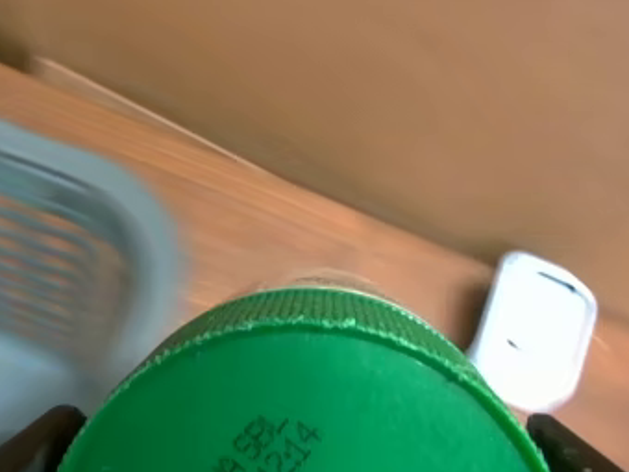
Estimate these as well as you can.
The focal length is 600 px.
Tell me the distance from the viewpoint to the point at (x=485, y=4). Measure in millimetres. Roughly 457 mm
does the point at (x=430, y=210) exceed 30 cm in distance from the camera Yes
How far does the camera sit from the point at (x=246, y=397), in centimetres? Roughly 7.1 cm
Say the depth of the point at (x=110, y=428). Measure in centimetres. Roughly 7.0 cm
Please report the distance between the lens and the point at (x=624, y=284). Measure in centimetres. Roughly 66.7 cm
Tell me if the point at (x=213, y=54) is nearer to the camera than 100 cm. Yes
